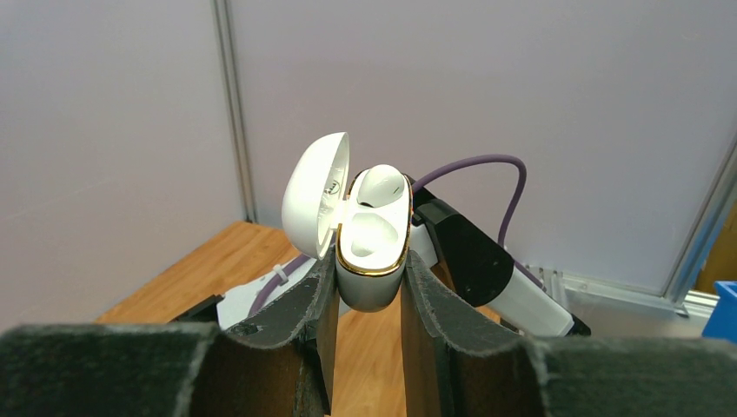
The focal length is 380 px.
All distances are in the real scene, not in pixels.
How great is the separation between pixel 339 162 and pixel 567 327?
46.0 centimetres

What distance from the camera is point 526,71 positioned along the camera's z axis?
689 mm

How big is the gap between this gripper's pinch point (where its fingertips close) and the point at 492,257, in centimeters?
21.1

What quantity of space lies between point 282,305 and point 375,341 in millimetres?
599

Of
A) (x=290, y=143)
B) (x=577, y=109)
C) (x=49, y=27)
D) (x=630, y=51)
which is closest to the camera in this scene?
(x=49, y=27)

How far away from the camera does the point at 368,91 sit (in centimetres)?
80.8

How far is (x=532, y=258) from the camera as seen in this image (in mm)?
846

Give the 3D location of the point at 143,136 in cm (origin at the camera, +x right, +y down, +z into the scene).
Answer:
(-44.9, -14.6, 72.2)

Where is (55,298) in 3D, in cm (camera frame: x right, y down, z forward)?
(-53.2, 14.4, 61.8)

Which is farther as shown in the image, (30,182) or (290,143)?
(290,143)

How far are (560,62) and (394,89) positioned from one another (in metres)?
0.32

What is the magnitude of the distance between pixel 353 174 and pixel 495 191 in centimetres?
33.2

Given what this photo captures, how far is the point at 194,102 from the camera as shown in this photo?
824mm

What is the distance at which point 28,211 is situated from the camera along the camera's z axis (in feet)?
1.84

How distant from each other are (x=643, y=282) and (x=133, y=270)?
1052 mm

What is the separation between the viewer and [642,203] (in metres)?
0.72

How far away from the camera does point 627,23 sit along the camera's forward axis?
0.61 metres

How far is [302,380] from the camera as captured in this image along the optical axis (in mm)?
68

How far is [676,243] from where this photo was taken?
727mm

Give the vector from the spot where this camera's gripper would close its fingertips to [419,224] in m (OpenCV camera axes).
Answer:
(0.037, -0.007, 0.157)

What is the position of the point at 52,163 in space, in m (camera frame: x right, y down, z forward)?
(-0.505, -0.076, 0.581)

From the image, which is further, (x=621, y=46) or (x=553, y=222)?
(x=553, y=222)

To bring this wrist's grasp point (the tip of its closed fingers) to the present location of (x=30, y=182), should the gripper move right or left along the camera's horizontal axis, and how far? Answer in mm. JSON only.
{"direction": "left", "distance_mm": 517}

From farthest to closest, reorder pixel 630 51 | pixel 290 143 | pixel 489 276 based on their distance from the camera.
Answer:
1. pixel 290 143
2. pixel 630 51
3. pixel 489 276

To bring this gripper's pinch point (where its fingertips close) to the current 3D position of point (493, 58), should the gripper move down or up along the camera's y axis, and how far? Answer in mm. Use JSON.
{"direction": "up", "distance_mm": 305}

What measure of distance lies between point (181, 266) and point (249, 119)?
0.39m

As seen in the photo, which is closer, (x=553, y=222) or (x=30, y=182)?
(x=30, y=182)
